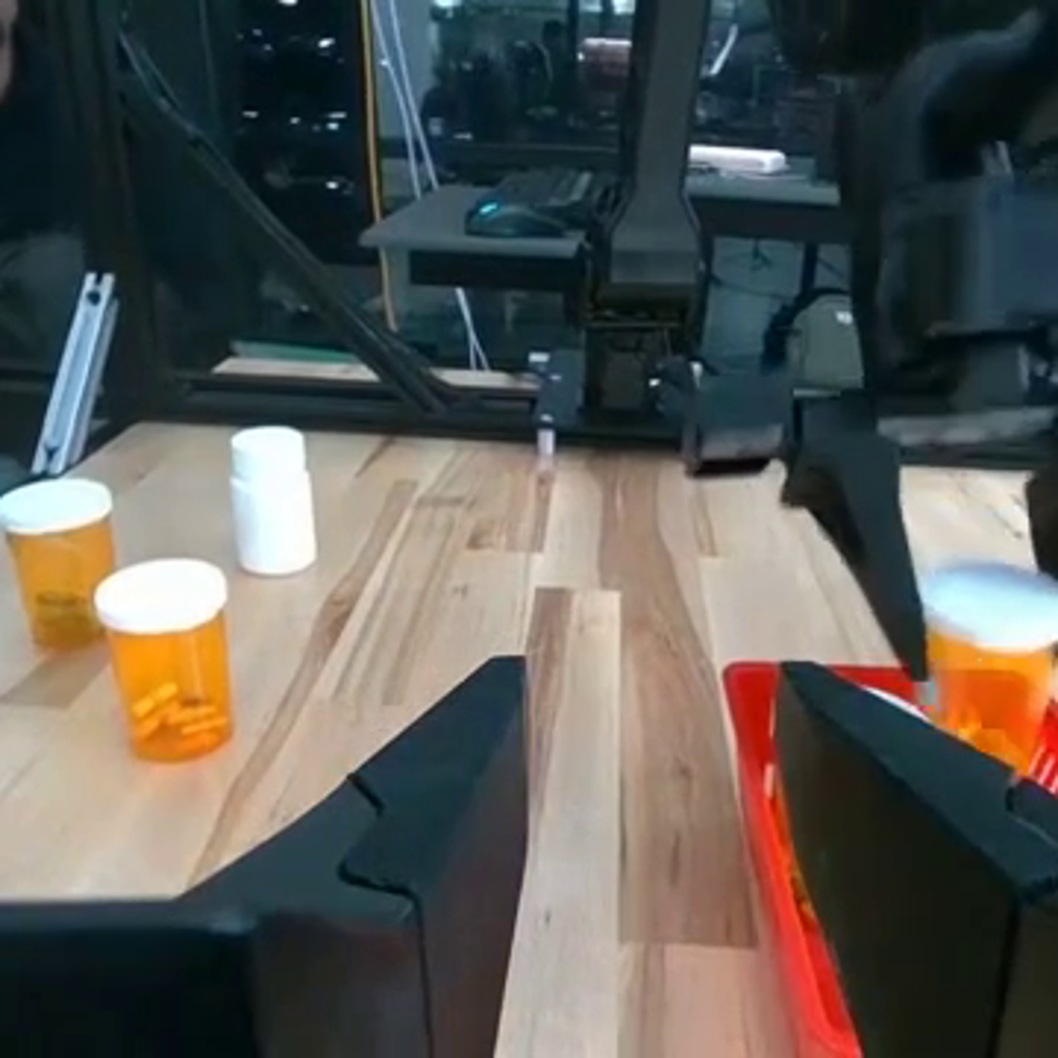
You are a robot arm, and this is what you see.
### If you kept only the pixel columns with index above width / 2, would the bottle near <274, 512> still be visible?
no

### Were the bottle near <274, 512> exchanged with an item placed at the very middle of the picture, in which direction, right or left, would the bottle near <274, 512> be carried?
right

